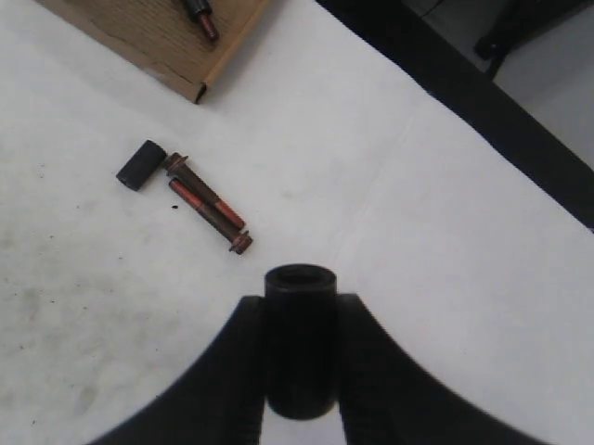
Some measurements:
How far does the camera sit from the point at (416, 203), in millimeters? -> 402 mm
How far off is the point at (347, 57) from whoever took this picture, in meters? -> 0.401 m
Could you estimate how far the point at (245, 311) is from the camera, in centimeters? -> 10.5 cm
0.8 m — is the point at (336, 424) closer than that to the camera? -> yes
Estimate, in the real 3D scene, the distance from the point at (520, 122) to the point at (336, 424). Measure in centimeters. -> 33.3 cm
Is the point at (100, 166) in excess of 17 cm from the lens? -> yes
